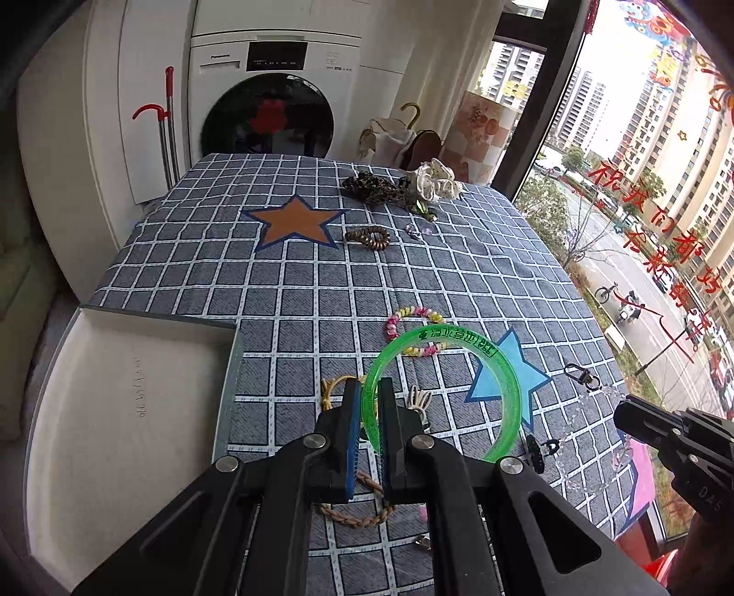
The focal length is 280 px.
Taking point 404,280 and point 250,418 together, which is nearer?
point 250,418

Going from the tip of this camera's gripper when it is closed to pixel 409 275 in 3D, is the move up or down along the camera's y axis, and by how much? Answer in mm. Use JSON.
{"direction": "up", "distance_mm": 83}

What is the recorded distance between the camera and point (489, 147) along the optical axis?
66.4cm

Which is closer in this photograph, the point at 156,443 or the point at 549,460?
the point at 156,443

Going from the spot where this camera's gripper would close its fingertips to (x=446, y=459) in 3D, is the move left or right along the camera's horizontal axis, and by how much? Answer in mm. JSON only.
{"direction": "right", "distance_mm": 22}

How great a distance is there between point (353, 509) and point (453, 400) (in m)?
0.135

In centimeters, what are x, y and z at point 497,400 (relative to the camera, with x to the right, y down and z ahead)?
(13.1, 9.0, 26.2)

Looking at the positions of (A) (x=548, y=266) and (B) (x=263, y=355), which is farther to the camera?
(A) (x=548, y=266)

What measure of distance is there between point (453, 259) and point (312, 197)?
247mm

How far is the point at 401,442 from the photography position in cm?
8.1

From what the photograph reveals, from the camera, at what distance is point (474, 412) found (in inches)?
9.81

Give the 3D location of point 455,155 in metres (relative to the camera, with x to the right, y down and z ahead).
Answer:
(0.253, -0.470, 0.718)

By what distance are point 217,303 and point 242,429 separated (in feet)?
0.454

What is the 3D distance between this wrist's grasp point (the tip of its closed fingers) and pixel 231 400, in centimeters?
13.5

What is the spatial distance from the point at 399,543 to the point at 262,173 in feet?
1.931

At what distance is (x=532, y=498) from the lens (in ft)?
0.174

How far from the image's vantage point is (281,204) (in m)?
0.402

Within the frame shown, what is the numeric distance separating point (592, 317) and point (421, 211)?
368 millimetres

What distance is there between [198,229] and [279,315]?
0.201m

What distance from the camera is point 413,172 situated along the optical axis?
0.431 metres

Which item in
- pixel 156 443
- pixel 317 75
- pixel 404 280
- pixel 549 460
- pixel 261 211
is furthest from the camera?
pixel 317 75

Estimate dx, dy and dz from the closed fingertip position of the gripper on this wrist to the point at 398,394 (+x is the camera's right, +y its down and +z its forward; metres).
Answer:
(0.026, 0.038, 0.117)

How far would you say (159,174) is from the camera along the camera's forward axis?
0.741m

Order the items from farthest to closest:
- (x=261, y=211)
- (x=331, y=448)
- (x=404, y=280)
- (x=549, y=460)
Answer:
1. (x=261, y=211)
2. (x=404, y=280)
3. (x=549, y=460)
4. (x=331, y=448)

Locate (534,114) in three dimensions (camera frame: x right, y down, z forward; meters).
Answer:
(0.567, -0.689, 0.673)

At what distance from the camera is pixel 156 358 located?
20.8 centimetres

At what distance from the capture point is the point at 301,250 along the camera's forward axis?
0.344 metres
